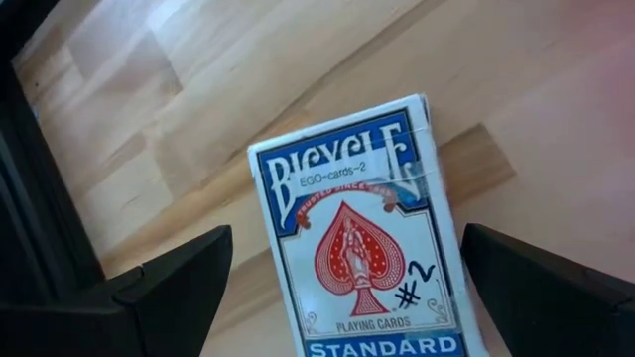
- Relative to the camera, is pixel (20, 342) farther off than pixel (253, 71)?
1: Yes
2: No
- 2
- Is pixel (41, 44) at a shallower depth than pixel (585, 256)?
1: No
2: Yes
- 1
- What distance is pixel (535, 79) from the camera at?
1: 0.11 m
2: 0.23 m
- 1
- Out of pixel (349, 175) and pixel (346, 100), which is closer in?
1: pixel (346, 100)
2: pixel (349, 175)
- 2
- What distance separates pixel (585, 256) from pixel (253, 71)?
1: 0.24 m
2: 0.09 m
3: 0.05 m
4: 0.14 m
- 4
